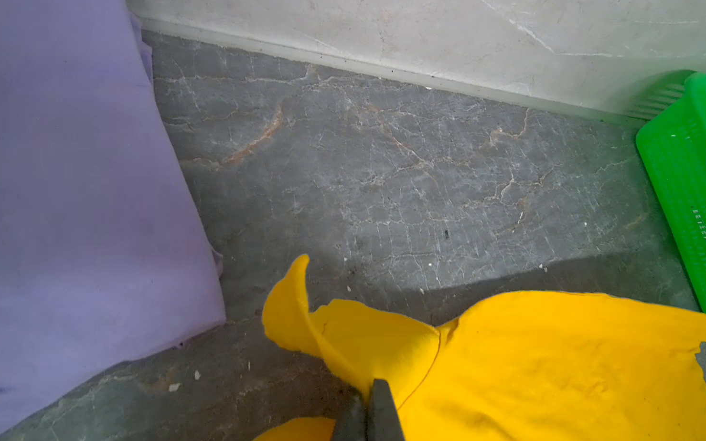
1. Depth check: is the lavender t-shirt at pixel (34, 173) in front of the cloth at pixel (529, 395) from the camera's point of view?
yep
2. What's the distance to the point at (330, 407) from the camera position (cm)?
The point at (330, 407) sits about 24.3 centimetres away.
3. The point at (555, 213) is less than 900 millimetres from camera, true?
yep
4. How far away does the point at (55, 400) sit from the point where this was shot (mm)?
Somewhere near 195 millimetres.
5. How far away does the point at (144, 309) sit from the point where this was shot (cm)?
Maybe 19.3 centimetres.
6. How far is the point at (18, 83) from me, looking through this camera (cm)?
About 20.2 centimetres.
